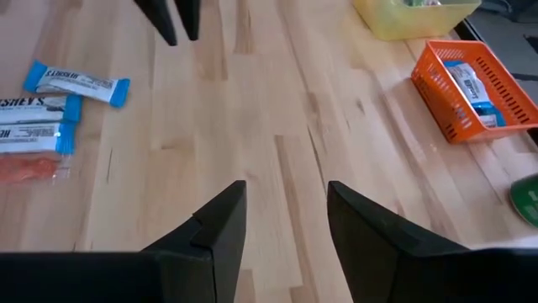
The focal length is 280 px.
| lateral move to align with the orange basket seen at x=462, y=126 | Right by 0.23 m |
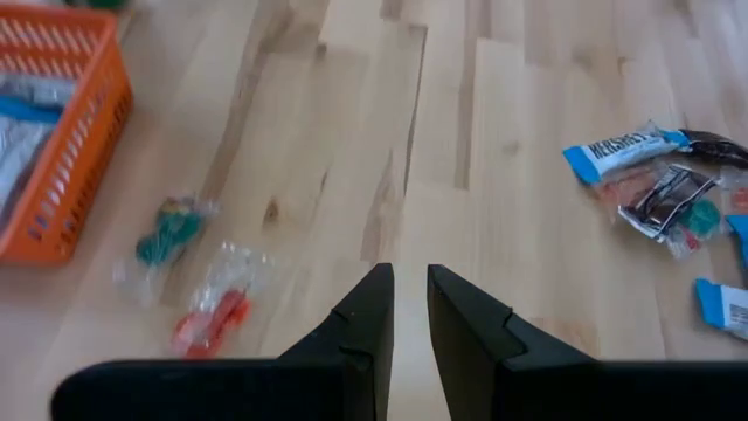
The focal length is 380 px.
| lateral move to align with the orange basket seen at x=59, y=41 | Left by 0.21 m |
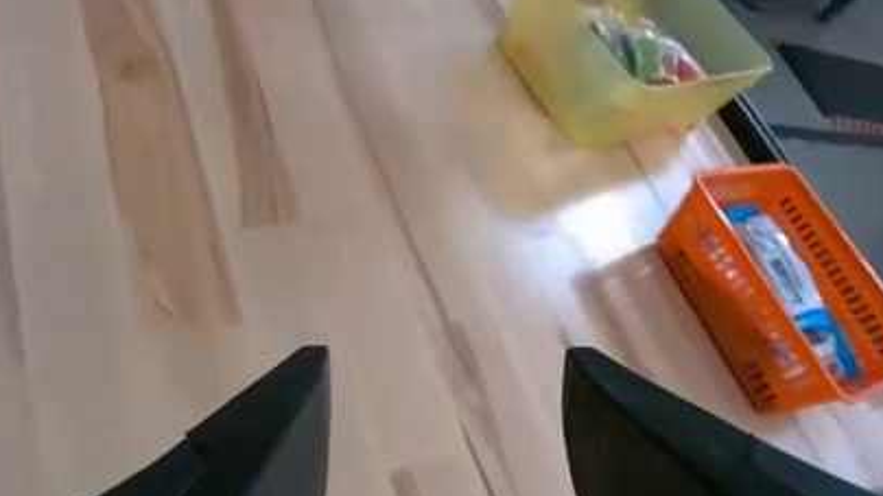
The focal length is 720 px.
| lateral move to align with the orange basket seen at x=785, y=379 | Right by 0.20 m |
